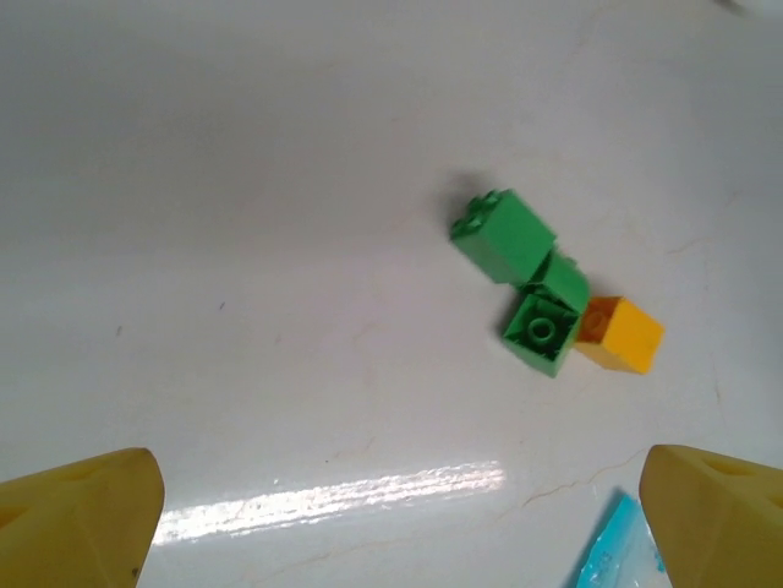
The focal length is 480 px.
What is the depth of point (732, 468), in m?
0.078
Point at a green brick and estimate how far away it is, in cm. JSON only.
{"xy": [558, 281], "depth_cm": 25.6}
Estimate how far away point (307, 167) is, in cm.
24.1
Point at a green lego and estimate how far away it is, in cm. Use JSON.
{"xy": [498, 233], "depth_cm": 24.3}
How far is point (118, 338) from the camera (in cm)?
21.1
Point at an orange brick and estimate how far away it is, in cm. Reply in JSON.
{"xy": [620, 337], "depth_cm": 26.9}
